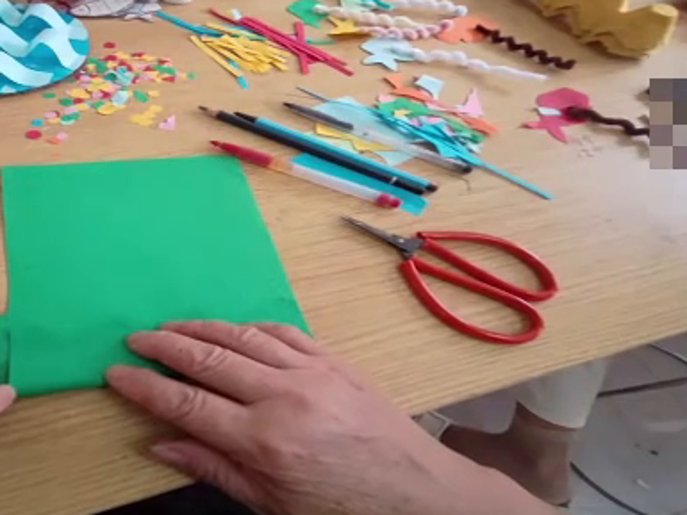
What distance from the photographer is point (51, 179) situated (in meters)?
0.290

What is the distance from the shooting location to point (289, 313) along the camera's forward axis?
0.295 m

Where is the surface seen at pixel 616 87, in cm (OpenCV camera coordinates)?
(21.1, -18.4, 49.7)

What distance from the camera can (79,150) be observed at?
0.308 m

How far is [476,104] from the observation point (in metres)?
0.441

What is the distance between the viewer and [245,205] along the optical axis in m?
0.323

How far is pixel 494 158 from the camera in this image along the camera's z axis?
40.7 centimetres

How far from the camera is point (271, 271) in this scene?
1.000 ft

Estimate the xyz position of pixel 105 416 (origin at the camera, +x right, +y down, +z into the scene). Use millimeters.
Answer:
(-101, 90, 240)

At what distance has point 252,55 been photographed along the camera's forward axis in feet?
1.314

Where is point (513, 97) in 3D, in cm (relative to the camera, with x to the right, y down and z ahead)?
(12.6, -16.4, 45.7)

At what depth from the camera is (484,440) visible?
1.020 metres
